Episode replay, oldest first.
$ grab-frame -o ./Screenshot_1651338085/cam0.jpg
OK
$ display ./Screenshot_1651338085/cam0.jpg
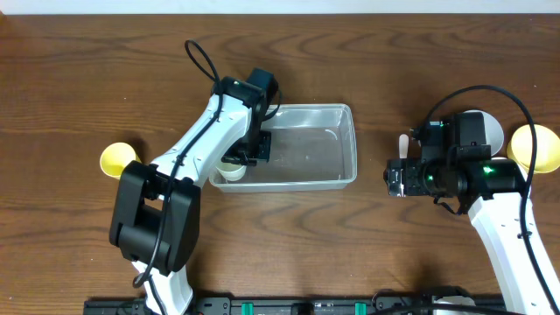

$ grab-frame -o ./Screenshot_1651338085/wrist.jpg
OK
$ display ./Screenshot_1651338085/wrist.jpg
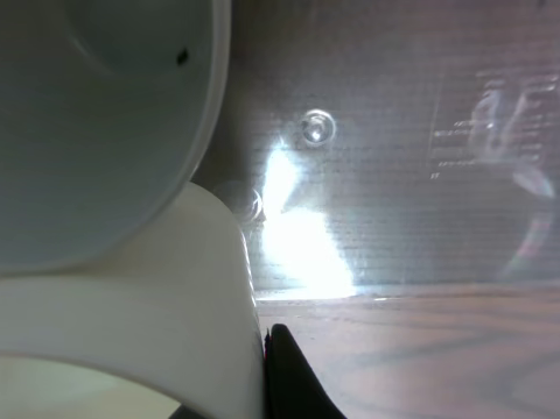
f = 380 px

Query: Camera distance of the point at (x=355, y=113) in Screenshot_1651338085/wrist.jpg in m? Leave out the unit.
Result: 0.130
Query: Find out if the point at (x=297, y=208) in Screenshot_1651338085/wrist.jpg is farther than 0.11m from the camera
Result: yes
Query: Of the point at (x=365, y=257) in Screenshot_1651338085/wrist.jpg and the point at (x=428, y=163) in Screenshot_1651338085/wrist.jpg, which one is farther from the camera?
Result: point at (x=365, y=257) in Screenshot_1651338085/wrist.jpg
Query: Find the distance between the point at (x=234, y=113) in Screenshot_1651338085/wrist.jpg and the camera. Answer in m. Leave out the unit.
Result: 0.129
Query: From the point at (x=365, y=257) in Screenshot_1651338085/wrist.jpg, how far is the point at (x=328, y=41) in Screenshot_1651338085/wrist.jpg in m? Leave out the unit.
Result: 0.087
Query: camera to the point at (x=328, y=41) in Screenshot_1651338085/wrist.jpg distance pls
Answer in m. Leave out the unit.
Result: 0.118
